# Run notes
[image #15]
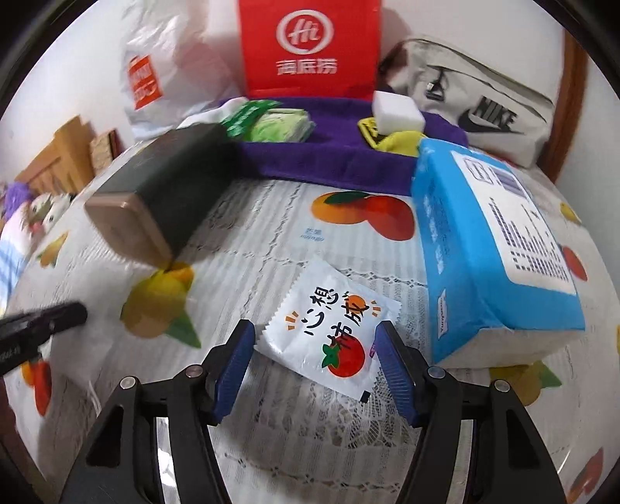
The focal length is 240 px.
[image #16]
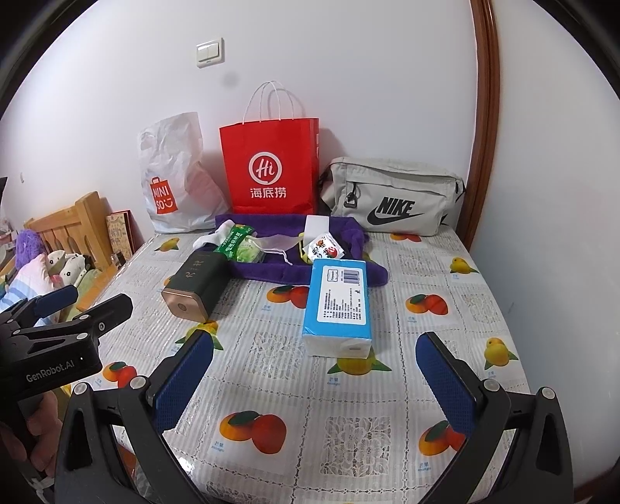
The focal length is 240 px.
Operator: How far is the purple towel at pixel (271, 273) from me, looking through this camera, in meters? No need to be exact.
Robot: Approximately 0.43 m
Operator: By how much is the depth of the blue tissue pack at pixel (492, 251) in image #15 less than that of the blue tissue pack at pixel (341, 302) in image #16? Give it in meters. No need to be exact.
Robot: 0.24 m
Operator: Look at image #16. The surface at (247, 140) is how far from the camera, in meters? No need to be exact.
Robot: Approximately 0.50 m
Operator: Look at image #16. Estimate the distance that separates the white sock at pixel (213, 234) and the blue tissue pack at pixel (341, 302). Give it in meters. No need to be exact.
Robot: Approximately 0.33 m
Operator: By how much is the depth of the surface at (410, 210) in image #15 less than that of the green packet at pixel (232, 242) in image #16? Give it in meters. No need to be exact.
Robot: 0.30 m
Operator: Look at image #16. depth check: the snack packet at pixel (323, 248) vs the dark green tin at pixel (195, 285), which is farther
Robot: The snack packet
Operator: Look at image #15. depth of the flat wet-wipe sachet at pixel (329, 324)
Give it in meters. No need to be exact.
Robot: Approximately 0.12 m
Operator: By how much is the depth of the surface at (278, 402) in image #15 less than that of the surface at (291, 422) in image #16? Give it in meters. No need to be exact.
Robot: 0.14 m
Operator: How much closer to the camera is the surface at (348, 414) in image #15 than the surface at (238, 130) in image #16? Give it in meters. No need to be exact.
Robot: 0.39 m
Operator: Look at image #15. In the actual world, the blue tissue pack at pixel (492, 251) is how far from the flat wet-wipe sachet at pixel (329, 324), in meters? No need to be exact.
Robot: Approximately 0.09 m
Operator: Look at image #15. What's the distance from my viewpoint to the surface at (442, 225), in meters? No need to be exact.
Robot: Approximately 0.12 m
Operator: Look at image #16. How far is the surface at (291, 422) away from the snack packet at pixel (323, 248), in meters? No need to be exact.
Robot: Approximately 0.31 m
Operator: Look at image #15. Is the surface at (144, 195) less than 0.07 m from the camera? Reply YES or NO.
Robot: NO
